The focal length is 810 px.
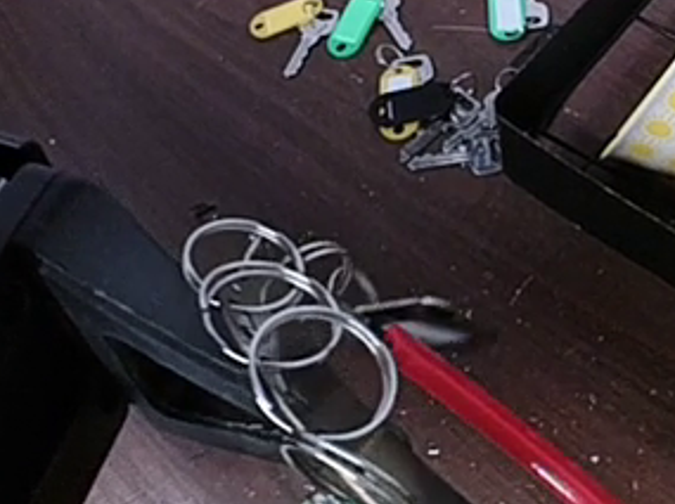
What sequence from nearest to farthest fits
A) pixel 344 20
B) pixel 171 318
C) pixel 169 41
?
pixel 171 318 < pixel 344 20 < pixel 169 41

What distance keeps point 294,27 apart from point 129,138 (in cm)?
12.4

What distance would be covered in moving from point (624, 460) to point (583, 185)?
0.407 feet

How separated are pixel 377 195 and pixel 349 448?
30.3 centimetres

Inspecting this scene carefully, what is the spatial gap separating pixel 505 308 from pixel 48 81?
35.0cm

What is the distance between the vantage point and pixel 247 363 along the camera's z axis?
0.426ft

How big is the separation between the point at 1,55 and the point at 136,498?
0.35m

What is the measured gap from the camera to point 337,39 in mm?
471

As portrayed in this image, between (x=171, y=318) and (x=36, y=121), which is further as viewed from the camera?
(x=36, y=121)

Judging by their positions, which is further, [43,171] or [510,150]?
[510,150]

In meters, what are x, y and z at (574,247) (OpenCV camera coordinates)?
(0.115, -0.001, 0.382)

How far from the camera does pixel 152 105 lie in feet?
1.61

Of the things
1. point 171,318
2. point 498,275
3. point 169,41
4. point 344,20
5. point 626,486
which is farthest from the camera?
point 169,41

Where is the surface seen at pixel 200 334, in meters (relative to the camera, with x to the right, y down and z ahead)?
(-0.023, 0.014, 0.134)

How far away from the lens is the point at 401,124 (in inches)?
17.09

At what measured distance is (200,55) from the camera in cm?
50.0

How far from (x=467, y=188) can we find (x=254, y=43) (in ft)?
0.57

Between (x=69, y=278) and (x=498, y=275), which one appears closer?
(x=69, y=278)

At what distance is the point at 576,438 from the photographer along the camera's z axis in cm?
34.4

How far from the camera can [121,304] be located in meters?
0.14

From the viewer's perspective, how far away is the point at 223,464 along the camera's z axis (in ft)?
1.26

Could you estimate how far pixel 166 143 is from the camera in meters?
0.48

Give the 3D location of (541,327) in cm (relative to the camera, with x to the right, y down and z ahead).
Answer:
(9.5, 3.7, 37.0)
